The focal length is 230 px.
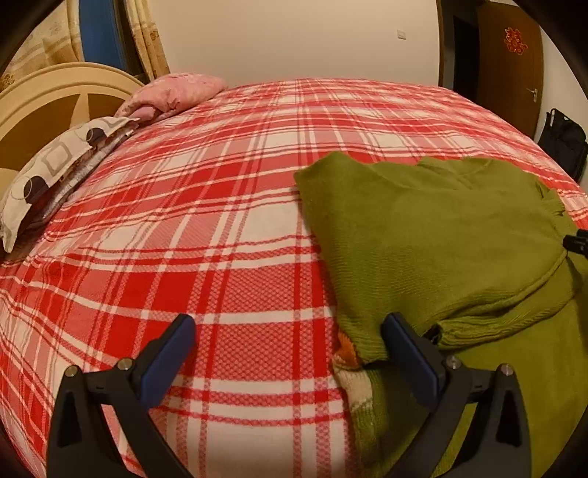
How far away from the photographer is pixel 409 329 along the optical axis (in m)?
0.085

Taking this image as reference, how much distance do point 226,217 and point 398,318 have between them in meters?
0.155

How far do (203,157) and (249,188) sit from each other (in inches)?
5.10

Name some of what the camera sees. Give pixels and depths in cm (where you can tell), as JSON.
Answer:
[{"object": "green sweater", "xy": [434, 239], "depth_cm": 12.0}, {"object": "curved wooden headboard", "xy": [55, 99]}, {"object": "pink pillow", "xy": [176, 94], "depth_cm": 63.7}]

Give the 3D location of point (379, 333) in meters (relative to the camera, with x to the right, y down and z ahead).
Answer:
(0.046, 0.041, 0.099)

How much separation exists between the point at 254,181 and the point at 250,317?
0.151 m

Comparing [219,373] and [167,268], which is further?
[167,268]

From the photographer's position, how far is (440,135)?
29.6cm

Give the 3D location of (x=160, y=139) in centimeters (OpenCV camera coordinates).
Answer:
(-28.7, -25.0, 40.7)

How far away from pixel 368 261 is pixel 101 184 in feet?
1.579

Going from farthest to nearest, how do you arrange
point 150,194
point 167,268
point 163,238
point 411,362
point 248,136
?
point 248,136 → point 150,194 → point 163,238 → point 167,268 → point 411,362

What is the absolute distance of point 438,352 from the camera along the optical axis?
0.224 feet

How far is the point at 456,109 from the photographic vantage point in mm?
473

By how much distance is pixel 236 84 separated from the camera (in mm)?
1387

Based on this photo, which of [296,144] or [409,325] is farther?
[296,144]

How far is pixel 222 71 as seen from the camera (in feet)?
4.200

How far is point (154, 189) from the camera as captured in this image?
0.254 meters

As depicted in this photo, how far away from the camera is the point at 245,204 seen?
19.9 cm
